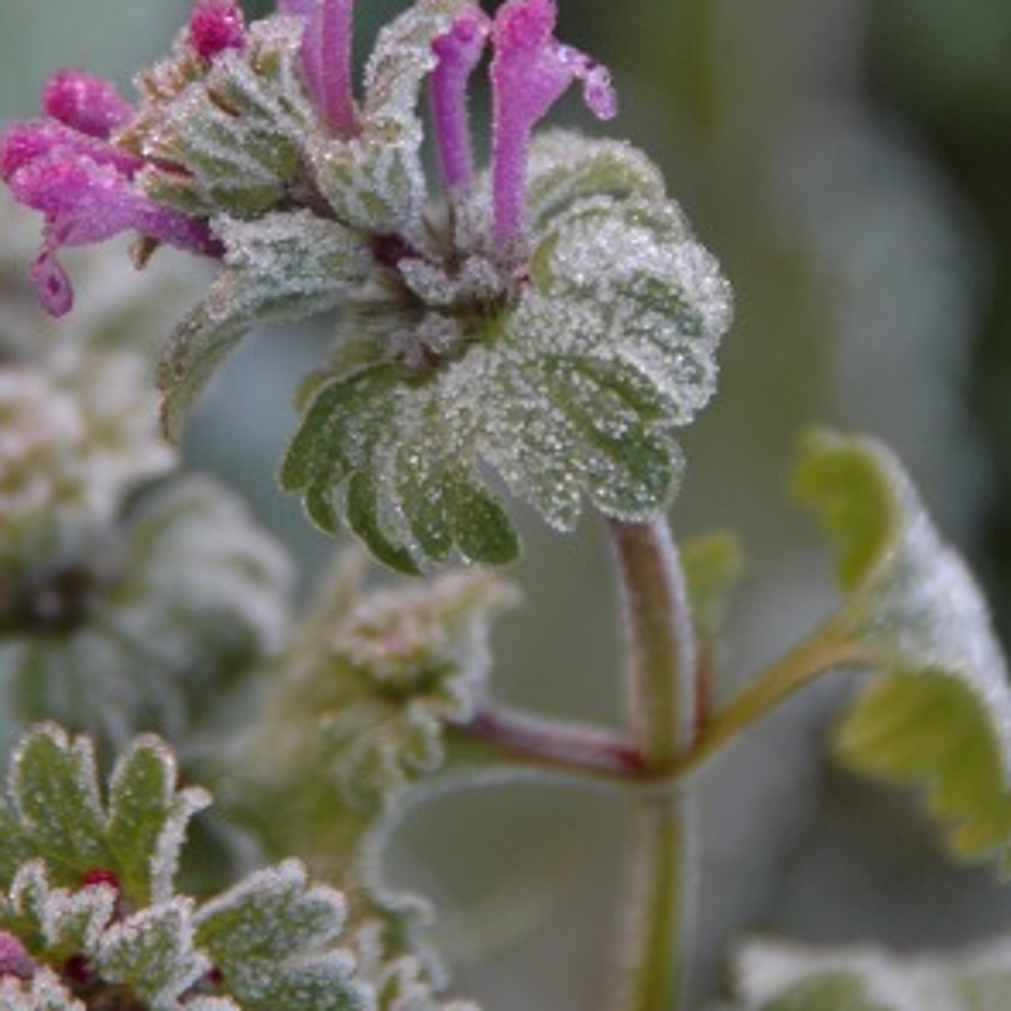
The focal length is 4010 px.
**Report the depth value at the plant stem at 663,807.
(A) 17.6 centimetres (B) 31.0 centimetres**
(A)

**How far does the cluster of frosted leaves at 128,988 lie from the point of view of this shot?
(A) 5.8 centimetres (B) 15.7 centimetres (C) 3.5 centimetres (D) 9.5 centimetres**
(B)

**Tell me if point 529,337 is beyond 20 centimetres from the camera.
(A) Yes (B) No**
(B)

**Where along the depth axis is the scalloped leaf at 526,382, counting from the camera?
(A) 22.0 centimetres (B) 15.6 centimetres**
(B)

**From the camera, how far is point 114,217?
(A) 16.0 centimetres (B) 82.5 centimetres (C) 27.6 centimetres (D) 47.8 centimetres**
(A)

